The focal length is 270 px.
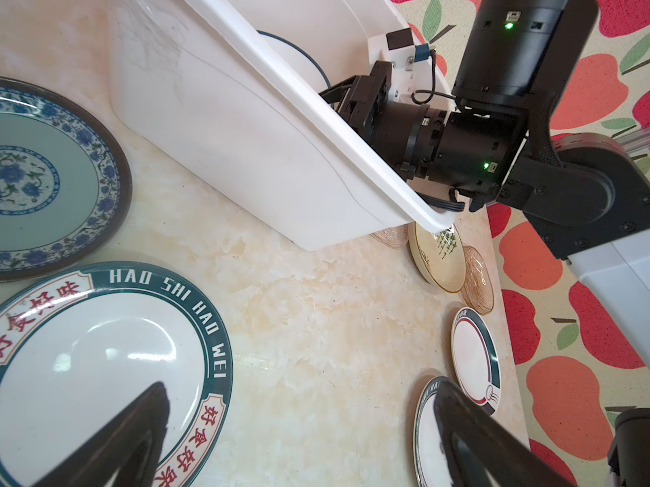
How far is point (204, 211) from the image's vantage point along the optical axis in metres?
0.29

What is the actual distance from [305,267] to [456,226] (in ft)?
1.62

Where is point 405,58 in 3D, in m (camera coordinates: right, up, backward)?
(0.078, 0.171, -0.273)

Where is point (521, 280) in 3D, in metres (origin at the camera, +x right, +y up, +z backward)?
(0.541, -0.094, -0.813)

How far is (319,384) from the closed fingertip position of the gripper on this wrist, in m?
0.26

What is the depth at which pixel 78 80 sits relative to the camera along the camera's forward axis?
23.7 centimetres

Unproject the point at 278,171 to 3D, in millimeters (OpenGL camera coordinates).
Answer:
(-43, 61, -241)

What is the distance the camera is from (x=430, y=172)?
24.1cm

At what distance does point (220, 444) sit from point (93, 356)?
131 millimetres

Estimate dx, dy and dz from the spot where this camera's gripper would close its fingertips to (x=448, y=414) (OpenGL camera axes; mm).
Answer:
(48, -1, 4)

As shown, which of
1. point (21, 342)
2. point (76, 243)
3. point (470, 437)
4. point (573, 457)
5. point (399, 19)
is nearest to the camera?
point (470, 437)

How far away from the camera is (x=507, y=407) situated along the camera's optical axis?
2.037ft

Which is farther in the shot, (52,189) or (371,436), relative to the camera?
(371,436)

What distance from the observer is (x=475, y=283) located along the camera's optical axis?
0.68 meters

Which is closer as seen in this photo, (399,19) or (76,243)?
(76,243)

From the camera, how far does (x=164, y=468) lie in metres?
0.20

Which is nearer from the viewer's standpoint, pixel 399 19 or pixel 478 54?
pixel 478 54

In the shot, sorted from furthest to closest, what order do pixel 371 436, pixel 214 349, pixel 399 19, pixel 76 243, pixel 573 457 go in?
pixel 573 457
pixel 371 436
pixel 399 19
pixel 214 349
pixel 76 243

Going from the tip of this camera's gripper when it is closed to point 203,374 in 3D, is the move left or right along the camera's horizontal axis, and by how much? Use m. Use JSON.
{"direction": "left", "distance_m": 0.102}

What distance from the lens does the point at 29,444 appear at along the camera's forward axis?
164mm

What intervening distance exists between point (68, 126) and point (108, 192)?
6.2 centimetres

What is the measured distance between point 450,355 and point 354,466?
286 mm

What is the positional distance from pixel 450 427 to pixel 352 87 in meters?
0.23

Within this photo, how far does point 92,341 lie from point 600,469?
35.83 inches

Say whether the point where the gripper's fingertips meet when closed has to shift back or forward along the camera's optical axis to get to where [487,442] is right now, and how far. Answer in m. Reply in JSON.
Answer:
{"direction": "back", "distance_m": 0.021}

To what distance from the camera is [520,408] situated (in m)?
0.66

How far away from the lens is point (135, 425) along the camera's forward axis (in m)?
0.07
